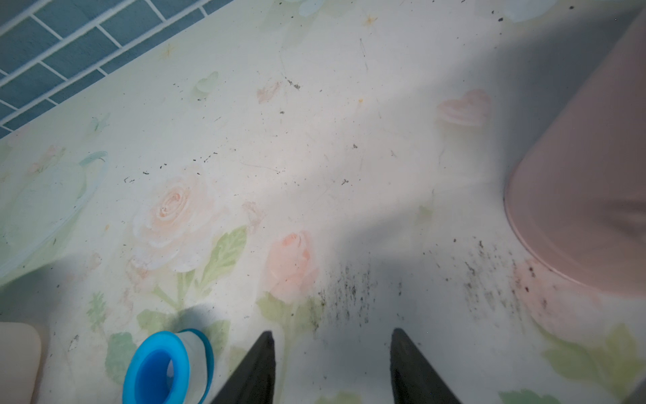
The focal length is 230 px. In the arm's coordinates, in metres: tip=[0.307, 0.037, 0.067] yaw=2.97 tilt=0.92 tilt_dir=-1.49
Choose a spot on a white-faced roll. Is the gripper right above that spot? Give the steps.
White-faced roll: pixel (176, 351)
Going straight down, the gripper lands at: (355, 330)
Error right in the image: about -0.119 m
Error up in the image: about -0.014 m
Image right, in the arm's axes = (cos(yaw), sin(yaw)) = (cos(2.97), sin(2.97)) = (-0.985, 0.171)
Image up, in the arm's axes = (-sin(yaw), cos(yaw)) = (-0.171, -0.985)
Move = error right * image right + error up * image up = -0.119 * (-0.985, 0.171) + (-0.014) * (-0.171, -0.985) = (0.120, -0.007) m
Target = tip + move = (0.307, 0.037) + (0.120, -0.007) = (0.427, 0.030) m
Distance to move = sqrt(0.120^2 + (-0.007)^2) = 0.120 m
Lined up (within 0.02 m)? 0.120 >= 0.02, so no
